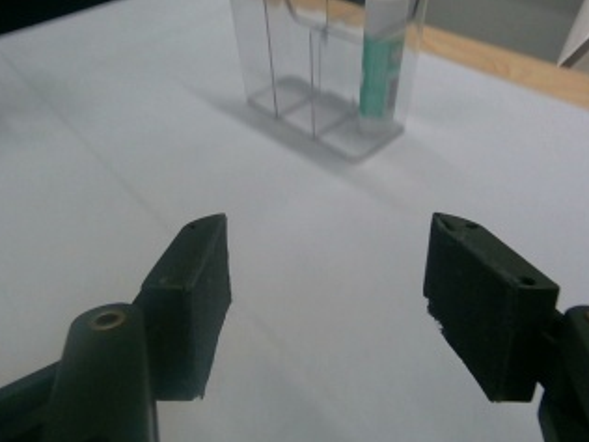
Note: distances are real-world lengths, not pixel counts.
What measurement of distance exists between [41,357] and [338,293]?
0.149 m

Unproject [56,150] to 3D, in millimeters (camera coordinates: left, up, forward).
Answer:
(188, 56, 317)

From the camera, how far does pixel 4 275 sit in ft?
0.758

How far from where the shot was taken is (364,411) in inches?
6.75

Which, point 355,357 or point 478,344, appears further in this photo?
point 355,357

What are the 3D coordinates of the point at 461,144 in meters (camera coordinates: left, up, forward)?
(-0.120, 0.055, 0.291)

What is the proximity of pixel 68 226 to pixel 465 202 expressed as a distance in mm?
250

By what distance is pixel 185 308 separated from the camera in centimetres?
7.2

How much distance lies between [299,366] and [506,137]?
0.225 metres

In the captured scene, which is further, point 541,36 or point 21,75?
point 541,36

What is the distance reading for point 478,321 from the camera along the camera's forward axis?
0.265 feet

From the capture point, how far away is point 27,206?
0.890ft

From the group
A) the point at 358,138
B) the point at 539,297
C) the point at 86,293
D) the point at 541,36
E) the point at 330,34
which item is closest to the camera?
the point at 539,297

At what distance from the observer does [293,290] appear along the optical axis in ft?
0.701

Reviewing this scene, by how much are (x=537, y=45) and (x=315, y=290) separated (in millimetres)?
1684

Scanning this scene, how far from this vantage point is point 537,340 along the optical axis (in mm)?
72

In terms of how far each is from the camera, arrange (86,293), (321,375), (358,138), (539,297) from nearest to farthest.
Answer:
1. (539,297)
2. (321,375)
3. (86,293)
4. (358,138)

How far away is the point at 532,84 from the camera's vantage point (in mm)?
373

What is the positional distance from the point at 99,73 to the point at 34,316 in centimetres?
27.8

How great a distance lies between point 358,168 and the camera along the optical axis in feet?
0.915

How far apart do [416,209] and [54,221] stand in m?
0.230

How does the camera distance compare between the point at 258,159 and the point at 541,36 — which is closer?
the point at 258,159

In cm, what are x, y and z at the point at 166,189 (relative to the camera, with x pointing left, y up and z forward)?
(8.7, 2.2, 27.6)
